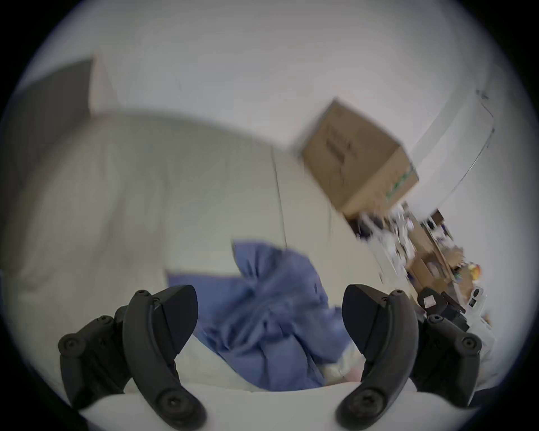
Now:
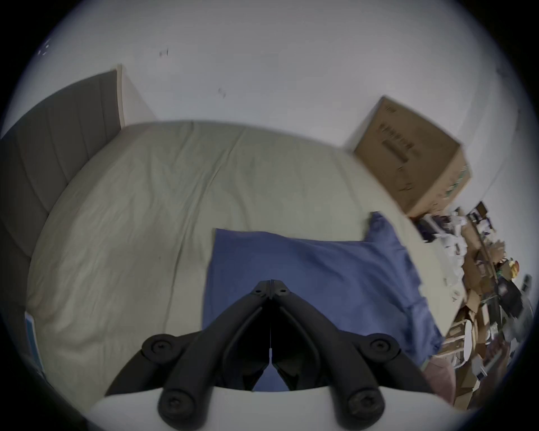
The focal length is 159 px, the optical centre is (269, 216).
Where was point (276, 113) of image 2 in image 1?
[226, 110]
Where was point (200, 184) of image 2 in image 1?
[140, 164]
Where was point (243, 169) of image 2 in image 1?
[177, 155]
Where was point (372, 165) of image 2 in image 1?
[313, 163]
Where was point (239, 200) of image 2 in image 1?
[165, 177]
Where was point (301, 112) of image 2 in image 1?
[249, 111]
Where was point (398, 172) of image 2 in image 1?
[335, 169]
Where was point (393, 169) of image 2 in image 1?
[330, 167]
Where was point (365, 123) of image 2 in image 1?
[312, 125]
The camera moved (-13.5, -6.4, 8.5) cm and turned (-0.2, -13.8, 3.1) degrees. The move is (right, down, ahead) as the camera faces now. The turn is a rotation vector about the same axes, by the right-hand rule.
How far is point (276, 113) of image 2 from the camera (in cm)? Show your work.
Match in image 1: (226, 110)
Lens distortion: too large to triangulate
Depth by eye ≈ 75.0 cm
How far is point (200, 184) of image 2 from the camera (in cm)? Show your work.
Match in image 1: (140, 164)
Lens distortion: too large to triangulate
Depth by eye ≈ 37.8 cm
